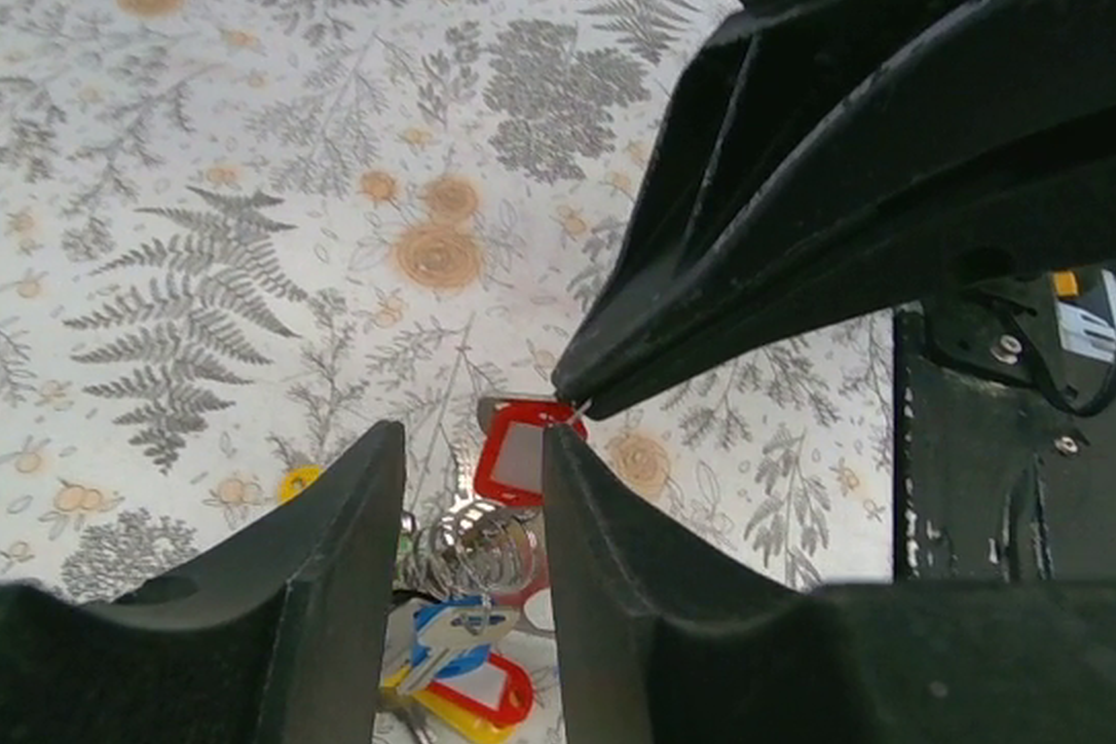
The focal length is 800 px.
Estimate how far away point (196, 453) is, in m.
0.322
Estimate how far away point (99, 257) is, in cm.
37.2
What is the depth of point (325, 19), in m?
0.500
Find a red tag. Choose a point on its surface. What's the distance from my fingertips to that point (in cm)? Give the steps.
Where the fingertips would meet: pixel (467, 435), depth: about 14.9 cm
Red tag: pixel (494, 693), depth: about 28.1 cm
Forward = object depth - fingertip depth = 28.1 - 14.9 = 13.2 cm
Right of the fingertips: about 0.6 cm
Down from the fingertips: about 10.8 cm
Distance = sqrt(forward^2 + right^2 + down^2) = sqrt(13.2^2 + 0.6^2 + 10.8^2) = 17.1 cm
